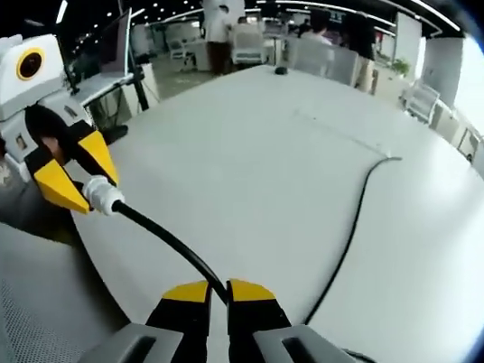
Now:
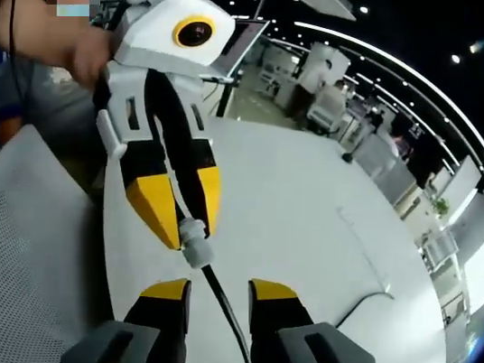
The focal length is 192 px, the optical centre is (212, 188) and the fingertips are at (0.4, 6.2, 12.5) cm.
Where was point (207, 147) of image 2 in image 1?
[83, 125]
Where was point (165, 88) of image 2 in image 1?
[40, 111]
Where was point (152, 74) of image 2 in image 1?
[28, 110]
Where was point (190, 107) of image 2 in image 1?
[62, 109]
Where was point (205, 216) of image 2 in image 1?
[102, 171]
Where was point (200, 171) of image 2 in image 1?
[80, 142]
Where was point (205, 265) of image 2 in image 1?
[112, 203]
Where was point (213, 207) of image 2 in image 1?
[106, 160]
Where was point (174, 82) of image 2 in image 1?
[45, 103]
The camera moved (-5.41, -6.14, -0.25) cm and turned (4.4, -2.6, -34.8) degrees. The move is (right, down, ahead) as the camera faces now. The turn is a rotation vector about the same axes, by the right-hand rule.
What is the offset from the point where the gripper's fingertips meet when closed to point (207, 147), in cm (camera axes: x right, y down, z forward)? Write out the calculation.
In image 1: (83, 125)
Lens distortion: too large to triangulate
Depth by eye ≈ 14.2 cm
Right of the camera = (x - centre x) × depth / focal length = (207 - 212) × 14.2 / 192 = -0.4 cm
Down from the camera = (y - centre y) × depth / focal length = (147 - 188) × 14.2 / 192 = -3.0 cm
Offset = (right, down, depth) - fingertips = (-0.4, -3.0, 14.2) - (0.4, 6.2, 12.5) = (-0.8, -9.2, 1.7) cm
Would the fingertips close on that exact spot? no
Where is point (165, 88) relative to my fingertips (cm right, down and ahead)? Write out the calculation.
In image 1: (40, 111)
Lens distortion: too large to triangulate
Depth by eye ≈ 13.6 cm
Right of the camera ≈ -3.7 cm
Down from the camera ≈ -8.0 cm
Offset = (right, down, depth) - fingertips = (-3.7, -8.0, 13.6) - (0.4, 6.2, 12.5) = (-4.1, -14.2, 1.1) cm
Would the fingertips close on that exact spot? no
